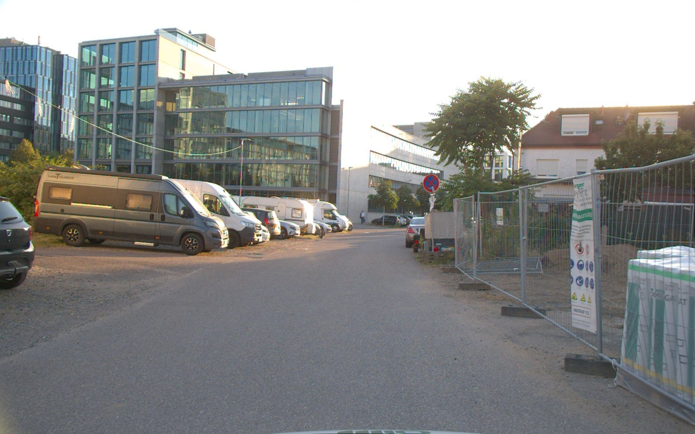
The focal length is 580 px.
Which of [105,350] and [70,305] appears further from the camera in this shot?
[70,305]

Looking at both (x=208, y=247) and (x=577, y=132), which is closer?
(x=208, y=247)

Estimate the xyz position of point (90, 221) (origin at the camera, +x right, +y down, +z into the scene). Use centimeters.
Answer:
(-891, 26, 1982)

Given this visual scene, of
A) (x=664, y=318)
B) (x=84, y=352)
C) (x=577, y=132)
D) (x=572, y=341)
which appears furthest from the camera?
(x=577, y=132)

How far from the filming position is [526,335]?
25.2 feet

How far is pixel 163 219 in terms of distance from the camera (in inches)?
775

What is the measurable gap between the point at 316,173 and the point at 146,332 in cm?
6833

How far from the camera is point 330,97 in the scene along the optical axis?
255ft

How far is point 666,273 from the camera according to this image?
4.89 metres

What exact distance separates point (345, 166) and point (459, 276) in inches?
2423

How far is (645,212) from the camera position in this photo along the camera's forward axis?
2038 centimetres

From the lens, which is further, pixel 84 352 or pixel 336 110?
pixel 336 110

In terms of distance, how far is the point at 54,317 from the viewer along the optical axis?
8.02m

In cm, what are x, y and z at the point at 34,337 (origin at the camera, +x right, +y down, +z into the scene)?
(-375, 139, 686)

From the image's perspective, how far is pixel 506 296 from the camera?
11421mm

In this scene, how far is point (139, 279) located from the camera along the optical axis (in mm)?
12441

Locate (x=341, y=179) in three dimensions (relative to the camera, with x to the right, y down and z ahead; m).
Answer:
(-1.47, -4.13, 74.61)

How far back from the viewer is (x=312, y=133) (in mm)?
75997

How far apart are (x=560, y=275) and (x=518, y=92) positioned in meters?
7.46

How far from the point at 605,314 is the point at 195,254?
16.0 metres

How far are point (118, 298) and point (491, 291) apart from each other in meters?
7.18

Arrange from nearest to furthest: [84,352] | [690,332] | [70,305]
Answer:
[690,332]
[84,352]
[70,305]

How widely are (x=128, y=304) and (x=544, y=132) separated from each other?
3513 cm
